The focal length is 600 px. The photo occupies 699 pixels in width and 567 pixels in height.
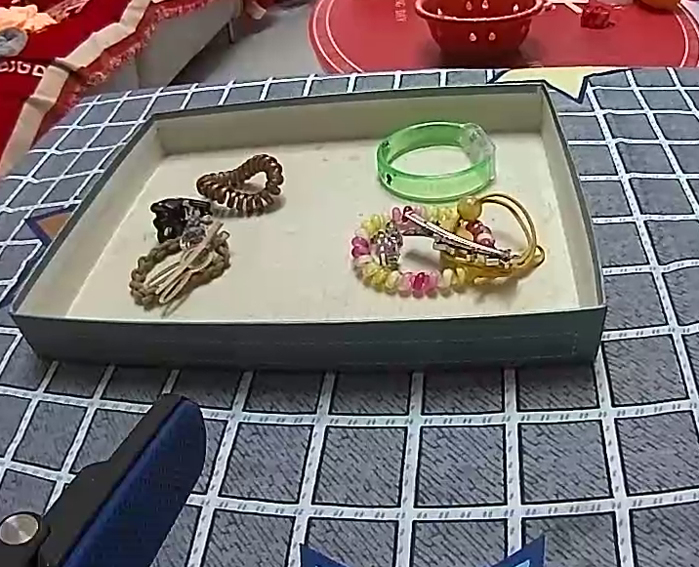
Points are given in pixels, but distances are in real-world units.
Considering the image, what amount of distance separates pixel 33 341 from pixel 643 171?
36.9 centimetres

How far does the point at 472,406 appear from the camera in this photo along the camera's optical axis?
0.239 meters

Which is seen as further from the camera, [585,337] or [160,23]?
[160,23]

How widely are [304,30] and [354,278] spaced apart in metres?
2.163

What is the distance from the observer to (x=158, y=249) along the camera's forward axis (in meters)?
0.339

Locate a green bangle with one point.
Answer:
(434,151)

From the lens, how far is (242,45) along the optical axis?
2208 millimetres

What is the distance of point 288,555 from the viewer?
205mm

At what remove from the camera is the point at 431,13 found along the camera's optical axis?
80.0 centimetres

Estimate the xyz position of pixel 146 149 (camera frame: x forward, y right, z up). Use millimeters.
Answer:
(419, -152, 94)

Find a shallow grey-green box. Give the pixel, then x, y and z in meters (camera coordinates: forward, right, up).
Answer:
[314,340], at (0.249, -0.015, -0.023)

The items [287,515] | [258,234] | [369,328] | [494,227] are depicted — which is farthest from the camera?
[258,234]

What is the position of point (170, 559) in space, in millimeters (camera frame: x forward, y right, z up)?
(209, -73, -107)

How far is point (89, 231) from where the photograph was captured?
13.86 inches

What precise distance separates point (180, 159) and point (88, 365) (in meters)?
0.192

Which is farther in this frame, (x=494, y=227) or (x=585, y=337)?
(x=494, y=227)

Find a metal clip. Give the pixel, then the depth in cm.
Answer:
(443, 253), 30.3 cm

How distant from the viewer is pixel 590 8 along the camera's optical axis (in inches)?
32.23

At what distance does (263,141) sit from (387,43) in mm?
531

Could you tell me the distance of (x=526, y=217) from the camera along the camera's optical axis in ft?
0.962

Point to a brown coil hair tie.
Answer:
[241,183]
